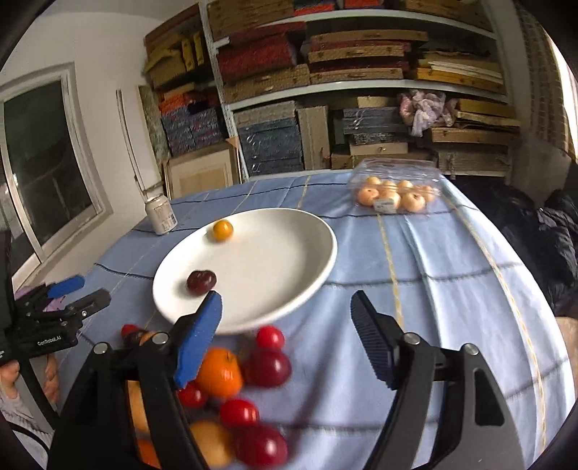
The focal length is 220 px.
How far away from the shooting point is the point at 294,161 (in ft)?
4.377

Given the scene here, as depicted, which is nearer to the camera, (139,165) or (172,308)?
(172,308)

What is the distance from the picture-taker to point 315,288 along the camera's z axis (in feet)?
0.692

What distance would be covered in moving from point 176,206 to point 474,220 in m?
0.767

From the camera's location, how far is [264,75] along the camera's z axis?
1.024m

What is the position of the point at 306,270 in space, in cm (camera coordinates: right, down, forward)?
(2.6, 4.1, 27.7)

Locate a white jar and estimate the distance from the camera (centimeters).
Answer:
(159,213), 46.1 centimeters

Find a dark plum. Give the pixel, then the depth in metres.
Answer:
(201,282), 0.264 metres

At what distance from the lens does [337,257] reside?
297 mm

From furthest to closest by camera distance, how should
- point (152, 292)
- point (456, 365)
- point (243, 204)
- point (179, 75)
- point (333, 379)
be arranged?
point (179, 75), point (243, 204), point (152, 292), point (333, 379), point (456, 365)

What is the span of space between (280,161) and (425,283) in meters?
1.270

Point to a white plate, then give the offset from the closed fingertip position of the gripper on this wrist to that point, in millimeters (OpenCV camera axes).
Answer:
[289,253], offset (4, -15, 188)

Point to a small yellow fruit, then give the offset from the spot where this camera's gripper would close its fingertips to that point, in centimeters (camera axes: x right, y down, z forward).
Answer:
[222, 230], offset (-10.7, -4.9, 23.4)

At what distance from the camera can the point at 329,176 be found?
555 mm

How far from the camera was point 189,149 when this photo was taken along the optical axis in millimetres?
1480

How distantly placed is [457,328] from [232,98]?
145.8 centimetres

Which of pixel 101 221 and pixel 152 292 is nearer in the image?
pixel 152 292

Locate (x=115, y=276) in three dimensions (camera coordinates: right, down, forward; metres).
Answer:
(-0.360, 0.081, 0.365)

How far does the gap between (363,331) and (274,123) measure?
53.25 inches

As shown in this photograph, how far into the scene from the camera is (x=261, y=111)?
120.5cm

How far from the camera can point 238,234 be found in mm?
383
